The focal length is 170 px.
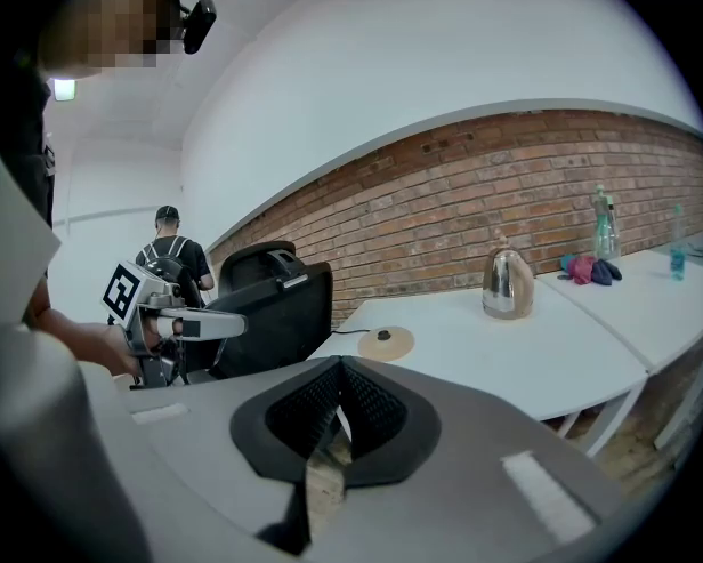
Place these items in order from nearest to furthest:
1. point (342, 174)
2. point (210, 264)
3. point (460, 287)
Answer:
point (460, 287), point (342, 174), point (210, 264)

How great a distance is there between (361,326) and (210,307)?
494mm

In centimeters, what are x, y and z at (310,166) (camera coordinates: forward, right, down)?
(70.3, -18.8, -54.1)

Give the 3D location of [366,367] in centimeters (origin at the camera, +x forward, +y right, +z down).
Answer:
(8.8, 0.8, 4.6)

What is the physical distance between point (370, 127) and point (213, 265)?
212.7 centimetres

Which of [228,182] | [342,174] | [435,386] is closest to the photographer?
[435,386]

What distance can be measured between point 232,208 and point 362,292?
111.7 centimetres

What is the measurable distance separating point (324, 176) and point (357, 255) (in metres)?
0.470

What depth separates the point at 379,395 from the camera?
69mm

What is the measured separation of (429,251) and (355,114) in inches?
26.75

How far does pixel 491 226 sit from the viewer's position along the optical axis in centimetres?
58.3

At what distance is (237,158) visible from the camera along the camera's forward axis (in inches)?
36.07

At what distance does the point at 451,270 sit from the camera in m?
0.703

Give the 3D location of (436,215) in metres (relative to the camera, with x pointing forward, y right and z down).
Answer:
(0.669, 0.365, -0.278)

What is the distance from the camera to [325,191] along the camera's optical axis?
861mm

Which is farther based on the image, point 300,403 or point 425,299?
point 425,299

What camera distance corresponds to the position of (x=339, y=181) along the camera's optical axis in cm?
81.1

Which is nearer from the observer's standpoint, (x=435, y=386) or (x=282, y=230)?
(x=435, y=386)

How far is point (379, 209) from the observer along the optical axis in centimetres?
76.9

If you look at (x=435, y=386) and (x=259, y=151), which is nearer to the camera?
(x=435, y=386)

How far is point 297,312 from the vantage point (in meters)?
0.566

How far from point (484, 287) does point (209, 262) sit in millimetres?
2522

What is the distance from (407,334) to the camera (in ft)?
1.576
